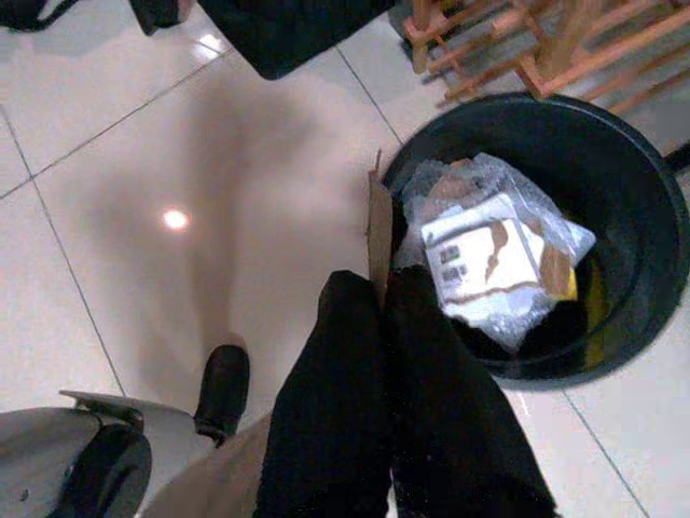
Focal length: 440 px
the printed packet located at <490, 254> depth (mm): 428
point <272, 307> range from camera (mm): 642
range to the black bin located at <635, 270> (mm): 428
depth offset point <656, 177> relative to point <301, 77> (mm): -301
